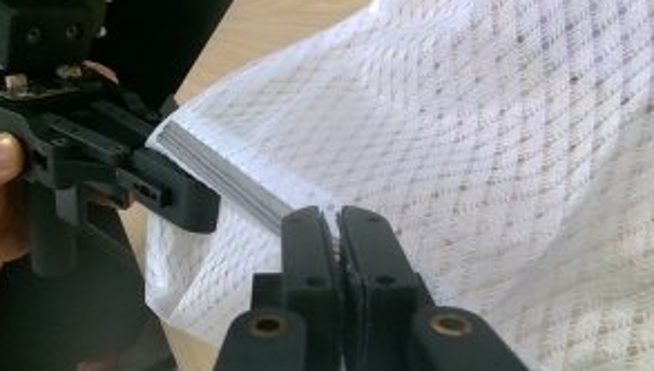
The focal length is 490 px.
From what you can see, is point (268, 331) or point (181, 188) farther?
point (181, 188)

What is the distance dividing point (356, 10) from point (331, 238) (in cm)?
24.7

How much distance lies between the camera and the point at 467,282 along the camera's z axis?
6.39 inches

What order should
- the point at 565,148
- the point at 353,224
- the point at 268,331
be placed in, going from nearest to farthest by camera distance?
1. the point at 268,331
2. the point at 353,224
3. the point at 565,148

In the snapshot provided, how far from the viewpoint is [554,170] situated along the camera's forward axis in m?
0.169

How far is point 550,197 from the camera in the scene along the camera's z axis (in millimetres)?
165

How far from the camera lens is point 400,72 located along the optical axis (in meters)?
0.217

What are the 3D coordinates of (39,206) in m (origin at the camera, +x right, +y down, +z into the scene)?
(-0.145, 0.010, 0.232)

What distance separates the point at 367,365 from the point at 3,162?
0.566 feet

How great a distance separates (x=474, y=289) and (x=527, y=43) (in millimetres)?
93

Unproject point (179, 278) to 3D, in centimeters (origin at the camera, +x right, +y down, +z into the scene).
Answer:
(-5.9, 3.7, 18.7)

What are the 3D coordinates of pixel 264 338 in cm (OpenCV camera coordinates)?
(-0.9, 2.1, 6.4)

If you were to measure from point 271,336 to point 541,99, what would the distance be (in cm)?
15.2

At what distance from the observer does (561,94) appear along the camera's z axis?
0.580 feet

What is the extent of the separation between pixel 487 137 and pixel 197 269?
123 mm

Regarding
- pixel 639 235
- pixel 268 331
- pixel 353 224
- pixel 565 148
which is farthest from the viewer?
pixel 565 148

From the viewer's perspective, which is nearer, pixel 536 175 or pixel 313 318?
pixel 313 318

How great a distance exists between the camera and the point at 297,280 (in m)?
0.078

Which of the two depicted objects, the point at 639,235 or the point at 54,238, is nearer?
the point at 639,235

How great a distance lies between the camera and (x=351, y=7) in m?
0.317

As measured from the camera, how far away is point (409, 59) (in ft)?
0.706

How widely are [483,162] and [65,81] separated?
178mm

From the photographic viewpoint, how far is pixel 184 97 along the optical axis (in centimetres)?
47.6
